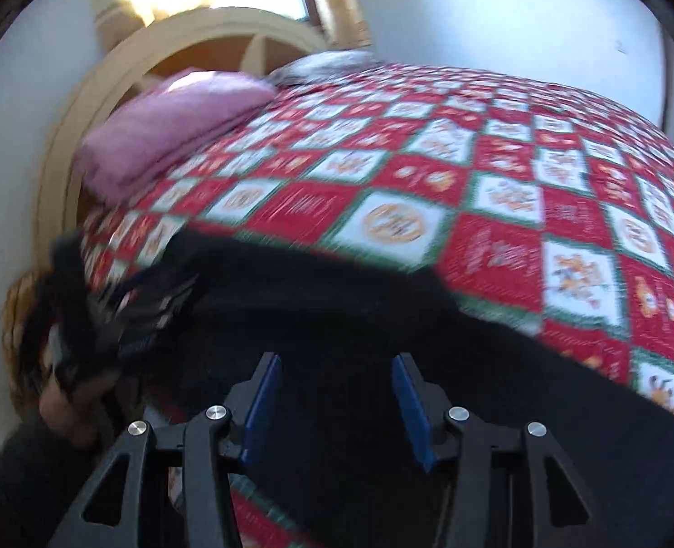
Measured from the camera, the closer of the pants at (332,300) and the spot at pixel (202,187) is the pants at (332,300).
Measured from the camera, the closer of the spot at pixel (242,141) and the spot at pixel (483,120) is the spot at pixel (483,120).
Measured from the camera, the closer of the spot at pixel (570,315) and the spot at pixel (302,149) is the spot at pixel (570,315).
Measured from the camera, the closer of the spot at pixel (522,291) and the spot at pixel (218,109) is the spot at pixel (522,291).
